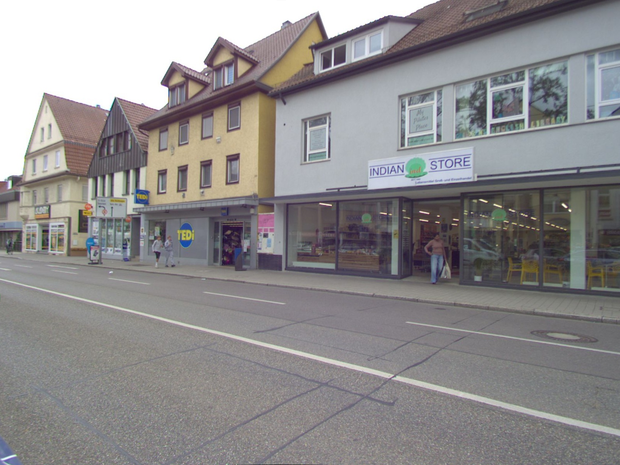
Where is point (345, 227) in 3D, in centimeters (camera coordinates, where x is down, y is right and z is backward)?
(-26, 187, -2098)

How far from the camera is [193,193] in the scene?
21.7m

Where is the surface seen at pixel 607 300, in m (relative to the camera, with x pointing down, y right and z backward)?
(1.63, 7.26, -9.99)

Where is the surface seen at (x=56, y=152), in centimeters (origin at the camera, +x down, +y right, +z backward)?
(-728, -2370, -3459)

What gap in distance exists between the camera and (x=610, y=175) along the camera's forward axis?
10045 millimetres

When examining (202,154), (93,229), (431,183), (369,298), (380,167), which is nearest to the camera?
(369,298)

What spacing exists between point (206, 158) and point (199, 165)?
0.73 meters

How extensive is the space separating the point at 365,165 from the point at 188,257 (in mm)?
12000

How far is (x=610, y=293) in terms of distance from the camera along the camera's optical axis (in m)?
10.7

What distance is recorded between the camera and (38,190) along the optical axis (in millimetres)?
37363

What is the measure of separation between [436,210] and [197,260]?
13.4 meters

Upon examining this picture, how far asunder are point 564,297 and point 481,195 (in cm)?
438

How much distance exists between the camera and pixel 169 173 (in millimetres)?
23347

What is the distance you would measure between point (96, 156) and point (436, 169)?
26949mm

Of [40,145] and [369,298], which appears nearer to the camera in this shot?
[369,298]

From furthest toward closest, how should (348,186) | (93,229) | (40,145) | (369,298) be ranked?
(40,145), (93,229), (348,186), (369,298)

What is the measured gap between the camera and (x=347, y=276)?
15.4 m

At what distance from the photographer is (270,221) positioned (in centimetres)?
1797

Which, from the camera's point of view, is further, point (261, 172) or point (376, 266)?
point (261, 172)

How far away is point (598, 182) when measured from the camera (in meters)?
11.0

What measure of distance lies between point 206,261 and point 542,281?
15301 millimetres

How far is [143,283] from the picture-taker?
13.0 meters

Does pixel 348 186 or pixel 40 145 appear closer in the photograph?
pixel 348 186
